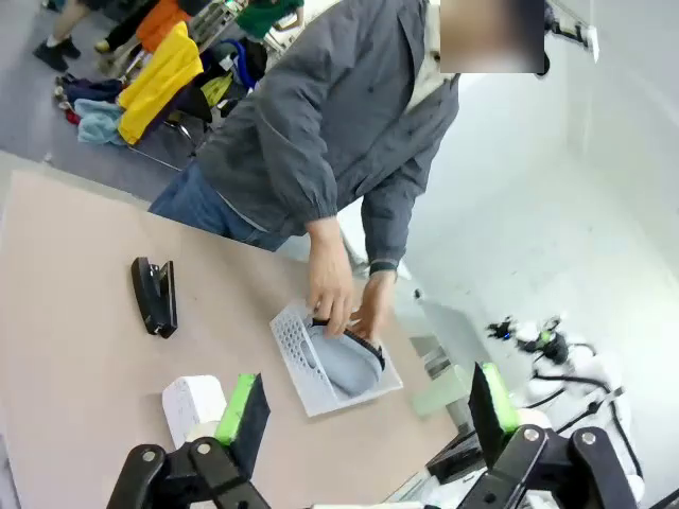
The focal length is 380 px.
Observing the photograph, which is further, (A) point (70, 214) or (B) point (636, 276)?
(B) point (636, 276)

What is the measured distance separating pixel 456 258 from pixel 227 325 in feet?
11.399

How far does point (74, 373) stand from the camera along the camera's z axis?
0.341 metres

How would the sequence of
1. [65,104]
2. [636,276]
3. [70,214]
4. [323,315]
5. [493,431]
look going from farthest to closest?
1. [636,276]
2. [65,104]
3. [323,315]
4. [70,214]
5. [493,431]

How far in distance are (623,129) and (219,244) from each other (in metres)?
3.216

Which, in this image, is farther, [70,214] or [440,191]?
[440,191]

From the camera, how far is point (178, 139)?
2.552 metres

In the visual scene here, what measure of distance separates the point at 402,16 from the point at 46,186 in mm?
676

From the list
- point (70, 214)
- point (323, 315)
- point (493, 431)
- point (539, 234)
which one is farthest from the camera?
point (539, 234)

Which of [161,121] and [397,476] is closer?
[397,476]

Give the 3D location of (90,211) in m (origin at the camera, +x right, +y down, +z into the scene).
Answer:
(-0.393, -0.096, 0.492)

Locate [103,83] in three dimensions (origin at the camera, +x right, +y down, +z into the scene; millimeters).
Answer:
(-1486, -1165, 1800)

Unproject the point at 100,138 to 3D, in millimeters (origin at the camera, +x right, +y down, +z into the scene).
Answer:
(-1392, -766, 1756)

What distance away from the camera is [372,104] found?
693 millimetres

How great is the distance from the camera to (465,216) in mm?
3865

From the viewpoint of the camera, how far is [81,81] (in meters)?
1.688

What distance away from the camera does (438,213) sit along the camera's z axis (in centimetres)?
368.5

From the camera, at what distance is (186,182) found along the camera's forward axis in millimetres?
777

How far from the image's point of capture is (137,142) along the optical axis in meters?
1.977

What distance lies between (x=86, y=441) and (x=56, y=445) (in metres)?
0.036

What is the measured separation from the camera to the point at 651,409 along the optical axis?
2520mm

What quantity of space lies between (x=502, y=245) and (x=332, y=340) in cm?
333.4

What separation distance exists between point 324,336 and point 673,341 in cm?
355.0
